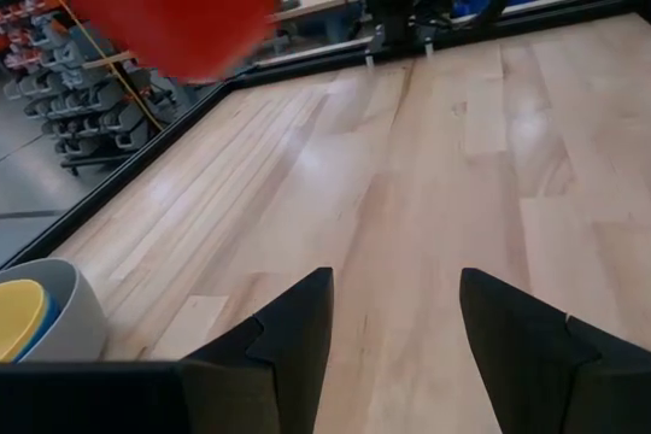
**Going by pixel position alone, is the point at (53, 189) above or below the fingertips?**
In the 2D image, the point at (53, 189) is above the fingertips.

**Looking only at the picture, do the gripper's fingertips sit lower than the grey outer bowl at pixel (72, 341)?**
No.

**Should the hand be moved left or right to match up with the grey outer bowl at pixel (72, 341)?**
Relative to the gripper, the grey outer bowl at pixel (72, 341) is on the left.

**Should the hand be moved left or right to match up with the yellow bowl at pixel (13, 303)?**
Relative to the gripper, the yellow bowl at pixel (13, 303) is on the left.

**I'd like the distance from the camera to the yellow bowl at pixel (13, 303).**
The estimated depth of the yellow bowl at pixel (13, 303) from the camera is 30 centimeters.

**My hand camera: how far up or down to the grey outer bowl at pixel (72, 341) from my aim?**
In the wrist view, the vertical jog that puts the tool tip in line with the grey outer bowl at pixel (72, 341) is 13 centimeters down.

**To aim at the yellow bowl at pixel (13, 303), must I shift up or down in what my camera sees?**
In the wrist camera frame, the gripper points at the yellow bowl at pixel (13, 303) by going down.

